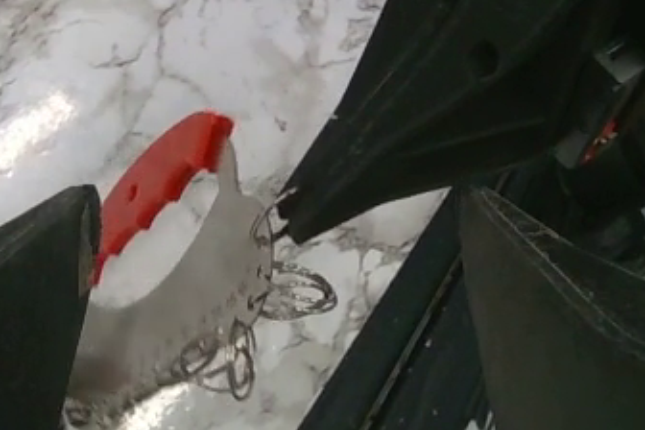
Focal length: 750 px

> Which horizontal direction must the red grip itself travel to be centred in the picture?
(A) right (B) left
A
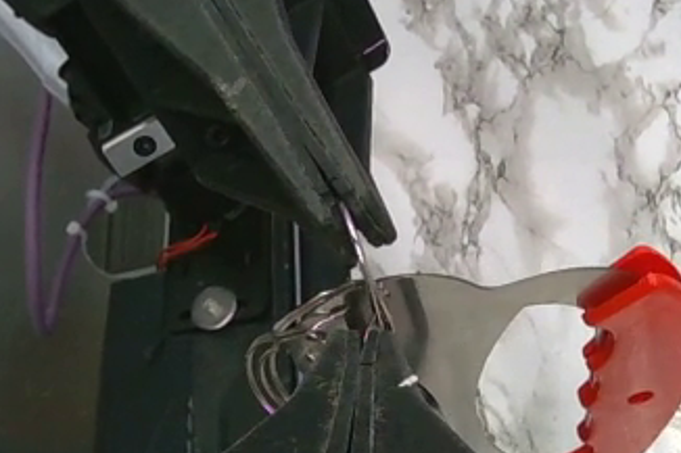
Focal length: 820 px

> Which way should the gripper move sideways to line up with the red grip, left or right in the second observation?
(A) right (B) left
A
